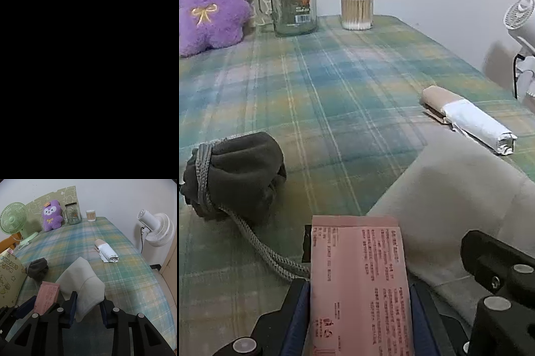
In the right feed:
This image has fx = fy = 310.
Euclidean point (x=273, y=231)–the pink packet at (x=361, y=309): 7.5 centimetres
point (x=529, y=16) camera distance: 46.8 centimetres
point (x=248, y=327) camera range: 11.8 centimetres
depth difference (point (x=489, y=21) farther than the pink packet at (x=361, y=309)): 53.5 centimetres
